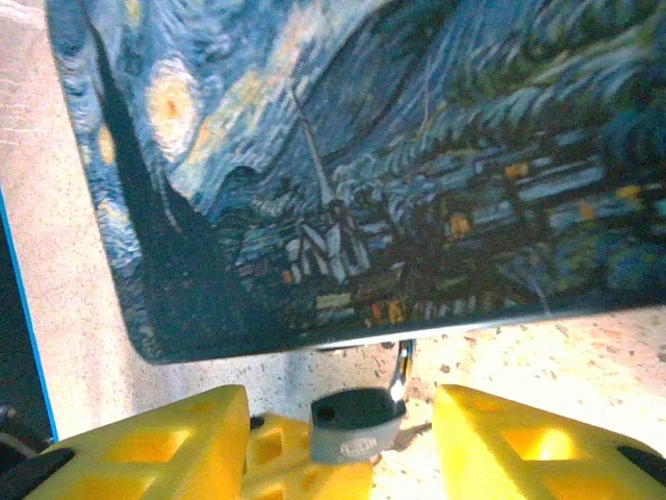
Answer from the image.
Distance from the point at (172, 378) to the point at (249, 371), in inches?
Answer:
I'd say 3.7 inches.
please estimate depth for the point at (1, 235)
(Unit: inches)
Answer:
22.3 inches from the camera.
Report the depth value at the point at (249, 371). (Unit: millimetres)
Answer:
Its depth is about 221 millimetres.
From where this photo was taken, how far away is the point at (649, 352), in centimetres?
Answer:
10.5 centimetres from the camera.
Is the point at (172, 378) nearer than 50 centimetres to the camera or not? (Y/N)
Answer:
Y
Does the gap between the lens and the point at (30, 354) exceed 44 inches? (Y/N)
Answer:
N
